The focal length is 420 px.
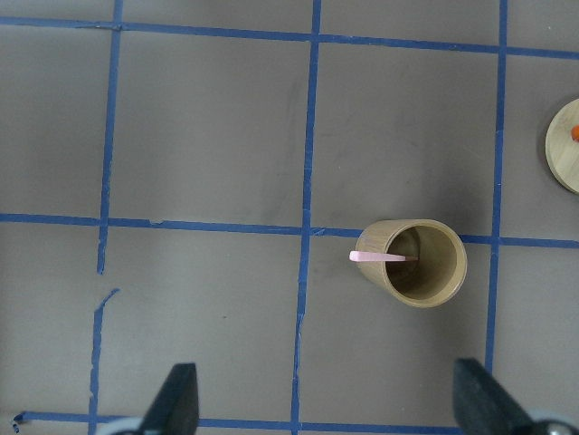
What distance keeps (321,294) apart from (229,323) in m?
0.12

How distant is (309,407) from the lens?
20.35 inches

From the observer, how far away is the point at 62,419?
50.9cm

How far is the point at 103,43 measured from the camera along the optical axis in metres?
0.51

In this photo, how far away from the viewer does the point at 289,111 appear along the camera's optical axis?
0.52 meters

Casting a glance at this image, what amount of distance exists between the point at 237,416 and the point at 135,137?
0.36m

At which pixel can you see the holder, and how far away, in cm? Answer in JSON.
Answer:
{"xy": [434, 270], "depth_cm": 45.4}

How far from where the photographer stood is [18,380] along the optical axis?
19.98 inches

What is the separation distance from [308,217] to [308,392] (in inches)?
8.49

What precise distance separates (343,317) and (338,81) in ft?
0.96

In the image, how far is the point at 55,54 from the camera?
1.673 feet

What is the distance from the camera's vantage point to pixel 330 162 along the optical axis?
51.9 centimetres

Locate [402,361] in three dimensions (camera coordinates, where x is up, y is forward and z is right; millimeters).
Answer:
(-177, 521, 137)

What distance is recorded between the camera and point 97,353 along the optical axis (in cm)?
51.0

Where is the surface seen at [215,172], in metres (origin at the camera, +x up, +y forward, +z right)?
(0.055, 0.515, -0.093)
